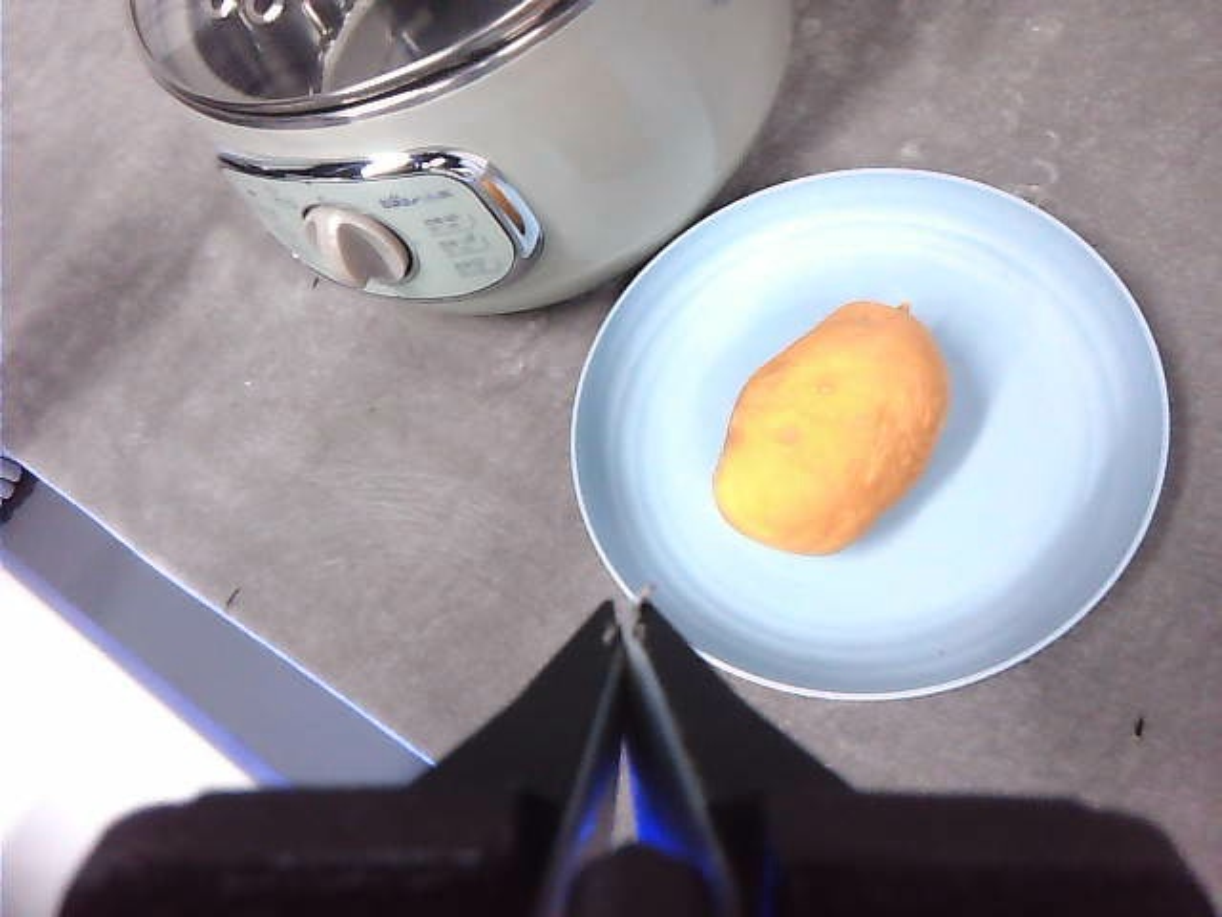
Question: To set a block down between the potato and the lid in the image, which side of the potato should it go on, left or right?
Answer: Left.

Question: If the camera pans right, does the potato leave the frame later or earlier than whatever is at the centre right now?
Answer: Later.

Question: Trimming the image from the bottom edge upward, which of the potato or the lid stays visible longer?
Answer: The lid.

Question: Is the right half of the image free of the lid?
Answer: Yes.

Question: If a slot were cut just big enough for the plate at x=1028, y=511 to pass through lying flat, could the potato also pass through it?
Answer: Yes.

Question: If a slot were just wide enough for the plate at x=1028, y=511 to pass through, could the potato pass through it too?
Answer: Yes.

